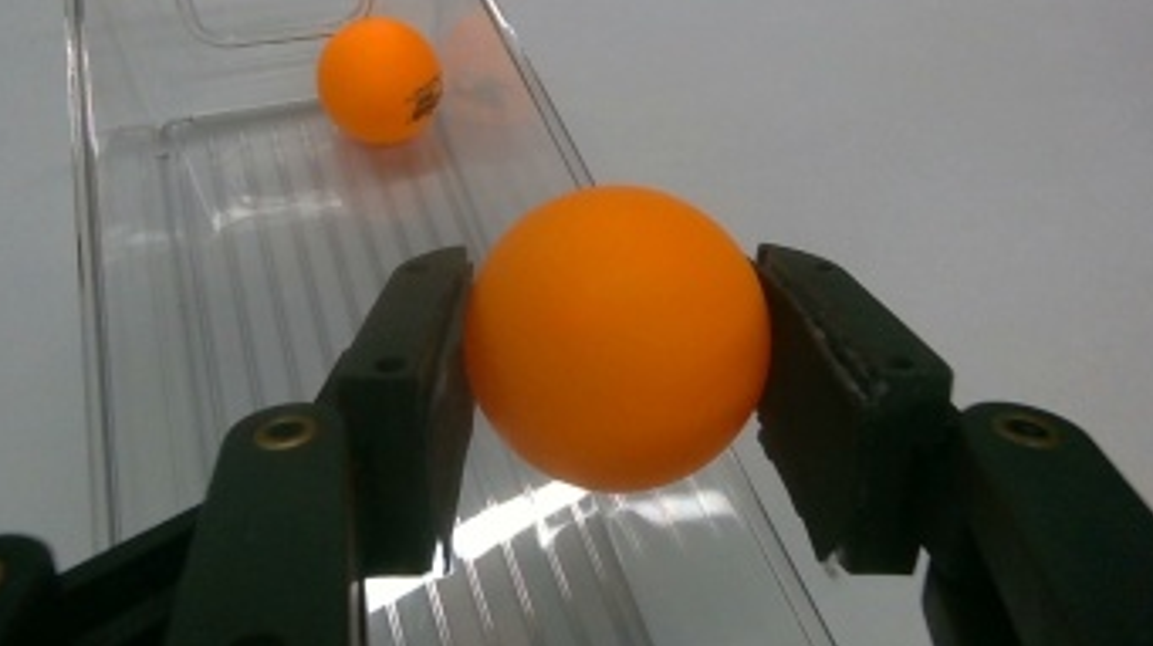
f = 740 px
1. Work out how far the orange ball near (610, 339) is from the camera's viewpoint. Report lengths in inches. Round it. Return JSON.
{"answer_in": 3}
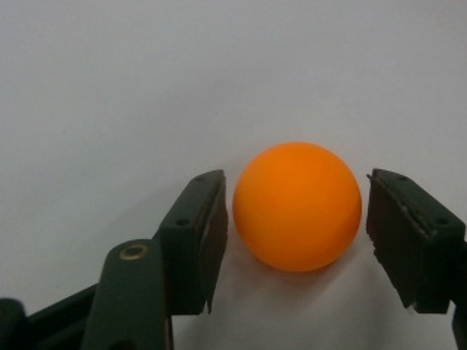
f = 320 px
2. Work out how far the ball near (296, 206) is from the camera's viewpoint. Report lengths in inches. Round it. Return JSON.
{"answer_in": 3}
